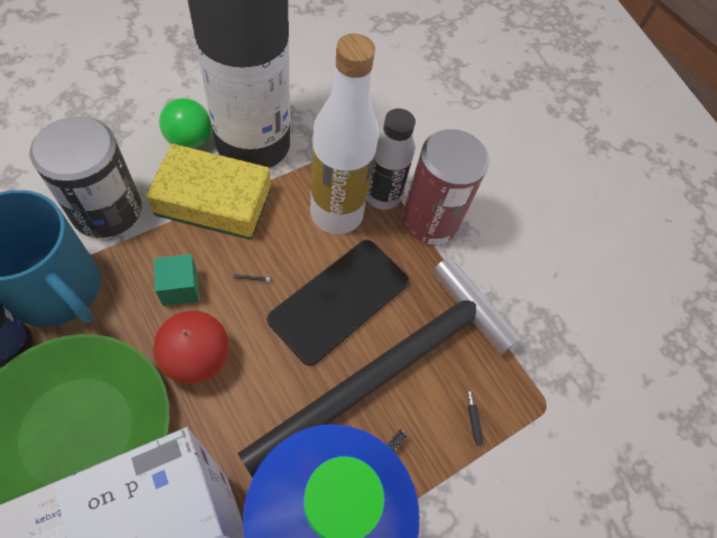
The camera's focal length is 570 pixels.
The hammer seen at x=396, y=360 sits 21.3 inches from the camera.
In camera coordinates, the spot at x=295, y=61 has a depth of 29.2 inches.
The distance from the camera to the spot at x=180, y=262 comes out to 21.8 inches.
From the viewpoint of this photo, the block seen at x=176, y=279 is 21.5 inches away.
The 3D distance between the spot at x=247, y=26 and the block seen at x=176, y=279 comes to 9.4 inches.
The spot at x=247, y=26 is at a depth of 18.9 inches.
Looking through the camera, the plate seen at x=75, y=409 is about 20.2 inches away.
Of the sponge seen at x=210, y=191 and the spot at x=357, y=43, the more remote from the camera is the sponge seen at x=210, y=191.
